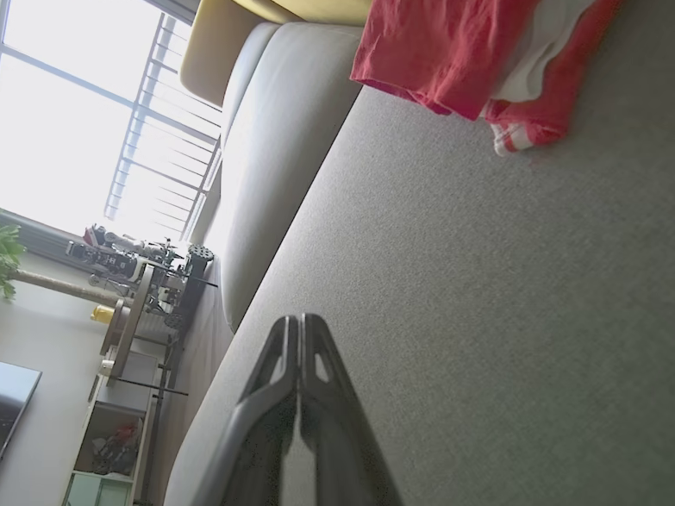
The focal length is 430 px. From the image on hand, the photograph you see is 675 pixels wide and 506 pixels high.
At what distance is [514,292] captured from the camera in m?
0.180

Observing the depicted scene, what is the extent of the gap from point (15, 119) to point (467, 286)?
3.950 m

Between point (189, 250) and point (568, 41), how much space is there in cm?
286.3

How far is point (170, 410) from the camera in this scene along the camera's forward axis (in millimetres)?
2661

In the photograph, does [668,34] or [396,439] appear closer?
[668,34]

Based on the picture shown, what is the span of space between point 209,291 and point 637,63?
268.3 centimetres

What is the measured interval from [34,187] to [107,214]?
0.609 meters

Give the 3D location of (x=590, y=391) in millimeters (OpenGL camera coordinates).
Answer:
(83, -46, -148)

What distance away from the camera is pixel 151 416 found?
2.429 metres

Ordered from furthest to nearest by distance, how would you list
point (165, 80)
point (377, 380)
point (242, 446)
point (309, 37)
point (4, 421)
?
point (165, 80)
point (4, 421)
point (309, 37)
point (377, 380)
point (242, 446)

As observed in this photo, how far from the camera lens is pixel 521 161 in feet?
0.649

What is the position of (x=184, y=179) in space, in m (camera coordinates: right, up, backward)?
(-1.278, 0.615, -3.483)

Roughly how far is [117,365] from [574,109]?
8.445 ft

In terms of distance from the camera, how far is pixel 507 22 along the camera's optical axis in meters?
0.184

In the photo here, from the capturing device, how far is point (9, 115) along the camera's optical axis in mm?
3008

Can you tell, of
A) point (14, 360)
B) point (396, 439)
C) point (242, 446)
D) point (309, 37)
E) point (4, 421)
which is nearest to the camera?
point (242, 446)

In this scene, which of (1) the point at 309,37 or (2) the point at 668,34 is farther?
(1) the point at 309,37

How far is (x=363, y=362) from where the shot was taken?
0.809 ft

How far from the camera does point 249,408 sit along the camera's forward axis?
73mm

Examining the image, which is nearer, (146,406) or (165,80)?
(146,406)

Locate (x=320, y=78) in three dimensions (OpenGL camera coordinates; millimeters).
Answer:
(-27, 272, -670)

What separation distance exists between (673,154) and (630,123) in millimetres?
21

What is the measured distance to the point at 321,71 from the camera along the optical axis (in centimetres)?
67.8
